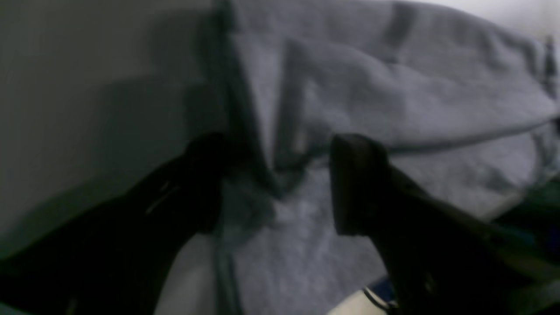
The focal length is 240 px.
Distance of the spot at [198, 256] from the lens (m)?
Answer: 0.119 meters
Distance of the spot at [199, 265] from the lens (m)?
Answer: 0.120 meters
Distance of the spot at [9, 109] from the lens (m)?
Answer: 0.071 meters
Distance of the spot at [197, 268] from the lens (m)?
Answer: 0.120 meters
